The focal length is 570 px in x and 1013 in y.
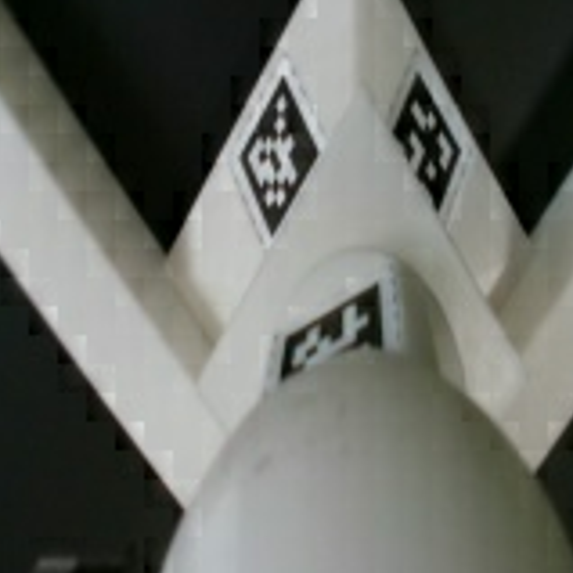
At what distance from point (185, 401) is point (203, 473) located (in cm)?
1.4

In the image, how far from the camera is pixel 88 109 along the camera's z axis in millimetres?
187

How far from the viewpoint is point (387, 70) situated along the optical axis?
0.546 feet

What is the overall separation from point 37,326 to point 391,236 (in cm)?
13.2

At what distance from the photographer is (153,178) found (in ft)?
0.62

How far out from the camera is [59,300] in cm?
16.6

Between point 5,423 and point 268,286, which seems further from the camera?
point 5,423

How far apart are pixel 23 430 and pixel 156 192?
0.07m

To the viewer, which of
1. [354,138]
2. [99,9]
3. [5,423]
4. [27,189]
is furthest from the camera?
[5,423]

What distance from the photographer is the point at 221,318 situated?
0.19 meters

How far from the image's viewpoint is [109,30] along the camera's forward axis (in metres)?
0.18

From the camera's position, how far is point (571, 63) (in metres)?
0.18

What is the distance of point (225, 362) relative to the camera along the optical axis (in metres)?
0.14

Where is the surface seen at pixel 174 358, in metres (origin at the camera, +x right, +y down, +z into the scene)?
(-0.033, 0.012, 0.168)

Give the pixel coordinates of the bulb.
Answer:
[365, 517]

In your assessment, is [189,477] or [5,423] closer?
[189,477]

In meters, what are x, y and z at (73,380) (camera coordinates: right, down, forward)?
(-0.074, 0.018, 0.204)

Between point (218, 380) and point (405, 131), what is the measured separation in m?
0.07
